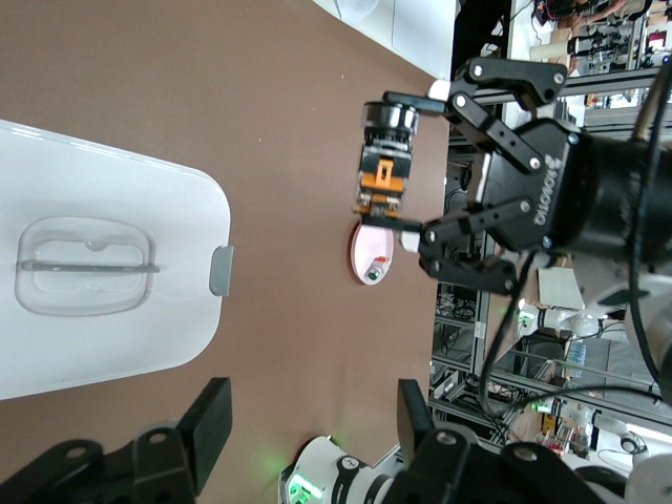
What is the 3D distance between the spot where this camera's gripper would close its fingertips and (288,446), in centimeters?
82.7

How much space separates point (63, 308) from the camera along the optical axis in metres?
0.38

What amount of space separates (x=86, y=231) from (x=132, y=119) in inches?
9.30

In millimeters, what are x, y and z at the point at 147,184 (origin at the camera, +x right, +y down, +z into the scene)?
(-205, -77, 432)

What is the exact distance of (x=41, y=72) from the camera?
46.7cm

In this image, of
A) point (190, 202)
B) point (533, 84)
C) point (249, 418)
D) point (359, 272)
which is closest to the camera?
point (533, 84)

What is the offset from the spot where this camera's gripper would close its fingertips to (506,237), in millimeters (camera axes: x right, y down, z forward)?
(103, -73, 61)

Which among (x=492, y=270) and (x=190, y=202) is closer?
(x=492, y=270)

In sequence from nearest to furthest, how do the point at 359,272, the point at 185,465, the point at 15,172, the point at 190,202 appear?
the point at 185,465, the point at 15,172, the point at 190,202, the point at 359,272

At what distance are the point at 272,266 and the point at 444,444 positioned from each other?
70.6cm

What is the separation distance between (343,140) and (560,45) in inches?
69.33

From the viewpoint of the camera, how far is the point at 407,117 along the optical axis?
0.22 m

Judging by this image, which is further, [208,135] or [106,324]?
[208,135]

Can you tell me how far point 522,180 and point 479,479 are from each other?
0.17 metres

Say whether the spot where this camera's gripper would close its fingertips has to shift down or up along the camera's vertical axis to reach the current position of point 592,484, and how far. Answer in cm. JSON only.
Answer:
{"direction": "down", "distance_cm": 9.3}

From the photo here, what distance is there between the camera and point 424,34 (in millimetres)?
1157

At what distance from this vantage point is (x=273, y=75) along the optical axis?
0.74m

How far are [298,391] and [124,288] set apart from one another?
571 mm

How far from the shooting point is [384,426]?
1.26 meters

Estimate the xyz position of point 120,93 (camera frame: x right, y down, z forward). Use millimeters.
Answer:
(-291, -216, 536)

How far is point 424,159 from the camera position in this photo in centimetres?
124.3

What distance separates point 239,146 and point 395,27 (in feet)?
1.99

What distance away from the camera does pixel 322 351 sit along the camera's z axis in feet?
3.15

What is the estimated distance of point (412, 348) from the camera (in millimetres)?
1349

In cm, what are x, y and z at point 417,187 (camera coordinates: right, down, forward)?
(23.5, -20.8, 122.8)

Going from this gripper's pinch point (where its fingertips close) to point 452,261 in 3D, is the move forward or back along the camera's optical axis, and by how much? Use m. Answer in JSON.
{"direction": "forward", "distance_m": 0.069}

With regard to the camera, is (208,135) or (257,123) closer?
(208,135)
